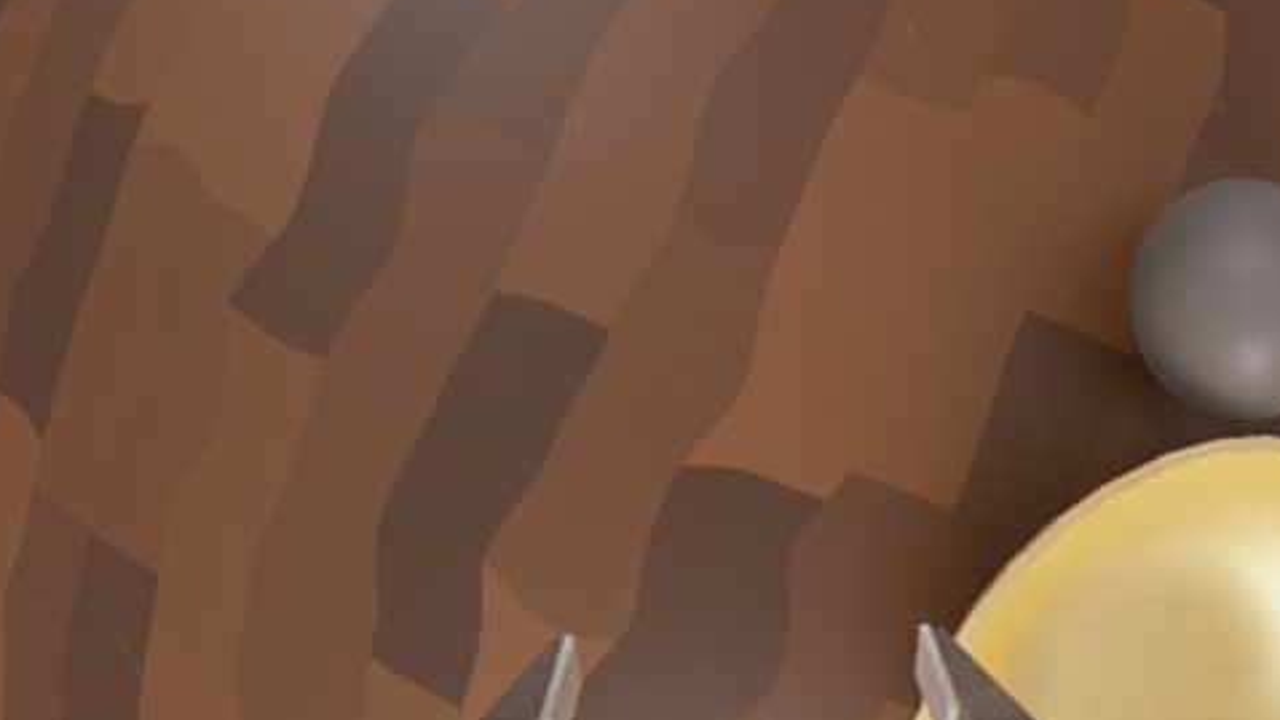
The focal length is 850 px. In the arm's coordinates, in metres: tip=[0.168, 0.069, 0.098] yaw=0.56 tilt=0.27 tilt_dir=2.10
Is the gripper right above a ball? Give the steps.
Ball: pixel (1243, 298)
Where the gripper would land: (743, 579)
Gap right in the image ≈ 0.102 m
Gap up in the image ≈ 0.063 m
Image right, in the arm's axes = (cos(yaw), sin(yaw)) = (cos(0.56), sin(0.56)) = (0.847, 0.531)
Image up, in the arm's axes = (-sin(yaw), cos(yaw)) = (-0.531, 0.847)
Move = gap right × image right + gap up × image up = 0.102 × (0.847, 0.531) + 0.063 × (-0.531, 0.847) = (0.053, 0.108) m
Target = tip + move = (0.168, 0.069) + (0.053, 0.108) = (0.221, 0.177) m
Length of the move = √(0.053² + 0.108²) = 0.120 m
Lined up (within 0.02 m)? 0.120 ≥ 0.02, so no
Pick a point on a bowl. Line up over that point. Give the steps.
Bowl: pixel (1206, 681)
Where the gripper would land: (743, 579)
Gap right in the image ≈ 0.126 m
Gap up in the image ≈ -0.039 m
Image right, in the arm's axes = (cos(yaw), sin(yaw)) = (cos(0.56), sin(0.56)) = (0.847, 0.531)
Image up, in the arm's axes = (-sin(yaw), cos(yaw)) = (-0.531, 0.847)
Move = gap right × image right + gap up × image up = 0.126 × (0.847, 0.531) + (-0.039) × (-0.531, 0.847) = (0.127, 0.034) m
Target = tip + move = (0.168, 0.069) + (0.127, 0.034) = (0.295, 0.103) m
Length of the move = √(0.127² + 0.034²) = 0.131 m
Already lined up (within 0.02 m)? 0.131 ≥ 0.02, so no
